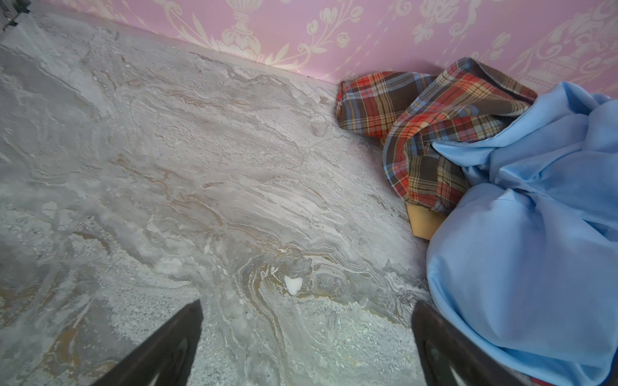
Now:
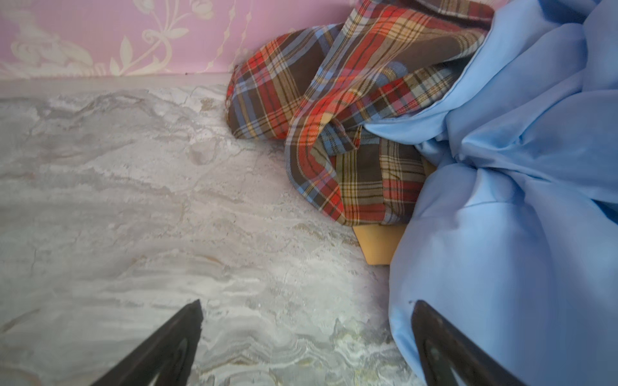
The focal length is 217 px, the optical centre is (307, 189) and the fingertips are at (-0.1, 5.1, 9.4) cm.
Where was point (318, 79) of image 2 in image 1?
[415, 104]
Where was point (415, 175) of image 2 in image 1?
[459, 187]
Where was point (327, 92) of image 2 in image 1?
[422, 112]
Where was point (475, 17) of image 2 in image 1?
[524, 95]
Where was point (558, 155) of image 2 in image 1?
[562, 188]
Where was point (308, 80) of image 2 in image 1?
[405, 103]
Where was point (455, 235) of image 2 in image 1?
[487, 215]
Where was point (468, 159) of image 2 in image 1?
[501, 183]
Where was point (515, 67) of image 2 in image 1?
[544, 130]
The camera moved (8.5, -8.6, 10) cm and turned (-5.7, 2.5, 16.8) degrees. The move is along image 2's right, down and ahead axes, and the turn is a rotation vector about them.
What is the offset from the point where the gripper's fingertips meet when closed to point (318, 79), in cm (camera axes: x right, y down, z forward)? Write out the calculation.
Match in image 1: (415, 104)
Lens distortion: small
Corrected for the turn = (415, 104) rotated by (5.7, -2.5, -16.8) degrees = (376, 52)
Shift in x = 376 − 318 = 58 px
Pixels from centre = 376 − 307 = 69 px
Depth = (focal length × move right − pixels from centre × move ahead) / shift = (217 × 8.5 − 69 × 10) / 58 = (1844.5 − 690) / 58 = 1154.5 / 58 = 19.9 cm
Right of the camera ≈ 1.0 cm
Down from the camera ≈ -9.4 cm
From the fingertips = (right, down, depth) − fingertips = (1.0, -9.4, 19.9) − (-0.1, 5.1, 9.4) = (1.1, -14.5, 10.5) cm
Between the fingers? no
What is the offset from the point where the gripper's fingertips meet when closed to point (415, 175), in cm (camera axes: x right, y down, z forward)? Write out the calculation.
Match in image 1: (459, 187)
Lens distortion: small
Corrected for the turn = (459, 187) rotated by (5.7, -2.5, -16.8) degrees = (438, 124)
Shift in y = 124 − 175 = -51 px
Pixels from centre = 124 − 189 = -65 px
Depth = (focal length × move down − pixels from centre × move ahead) / shift = (217 × (-8.6) − (-65) × 10) / (-51) = (-1866.2 − (-650)) / (-51) = -1216.2 / (-51) = 23.8 cm
Right of the camera = (x − centre x) × depth / focal length = (415 − 307) × 23.8 / 217 = 11.8 cm
Down from the camera = (y − centre y) × depth / focal length = (175 − 189) × 23.8 / 217 = -1.5 cm
From the fingertips = (right, down, depth) − fingertips = (11.8, -1.5, 23.8) − (-0.1, 5.1, 9.4) = (11.9, -6.6, 14.4) cm
Between the fingers? no
